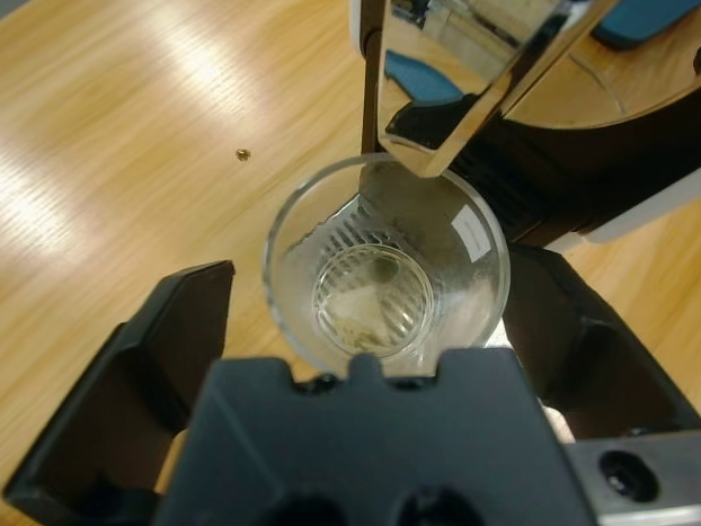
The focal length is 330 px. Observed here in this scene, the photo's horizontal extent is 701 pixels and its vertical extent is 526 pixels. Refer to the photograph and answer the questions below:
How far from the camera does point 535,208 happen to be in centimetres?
9.9

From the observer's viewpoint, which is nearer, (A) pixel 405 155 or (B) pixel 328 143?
(A) pixel 405 155

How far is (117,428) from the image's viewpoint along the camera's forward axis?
0.219ft

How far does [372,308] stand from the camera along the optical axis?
16.4cm

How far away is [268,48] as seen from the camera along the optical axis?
0.854ft

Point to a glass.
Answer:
(295, 265)

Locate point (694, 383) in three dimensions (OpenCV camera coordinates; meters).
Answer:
(0.211, 0.073, 0.188)

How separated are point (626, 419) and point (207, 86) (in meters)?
0.289

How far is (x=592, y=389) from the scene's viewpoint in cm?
7.3

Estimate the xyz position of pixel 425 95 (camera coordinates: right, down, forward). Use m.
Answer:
(0.013, -0.028, 0.058)

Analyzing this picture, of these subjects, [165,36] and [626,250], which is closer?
[626,250]

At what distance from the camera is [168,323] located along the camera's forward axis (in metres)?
0.081

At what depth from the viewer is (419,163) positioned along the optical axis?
6.7 centimetres

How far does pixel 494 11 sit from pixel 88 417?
9.2cm

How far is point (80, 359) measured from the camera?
0.188 metres

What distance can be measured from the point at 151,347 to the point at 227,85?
0.761ft

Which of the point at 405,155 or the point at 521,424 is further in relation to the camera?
the point at 405,155

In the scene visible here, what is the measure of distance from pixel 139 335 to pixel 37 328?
182mm
